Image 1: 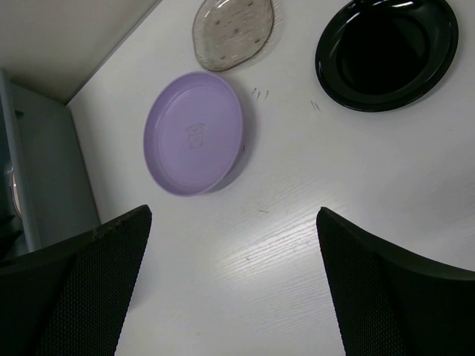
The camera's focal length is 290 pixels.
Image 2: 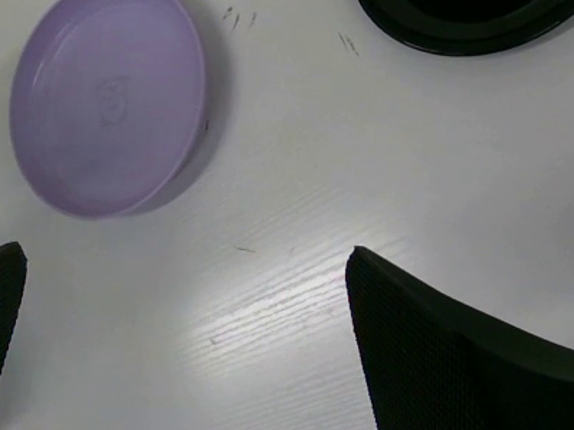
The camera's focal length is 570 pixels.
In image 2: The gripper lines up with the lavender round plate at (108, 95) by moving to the left.
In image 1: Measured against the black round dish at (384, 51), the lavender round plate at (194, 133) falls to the left in the image.
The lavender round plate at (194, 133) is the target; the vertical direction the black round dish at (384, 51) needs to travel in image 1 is down.
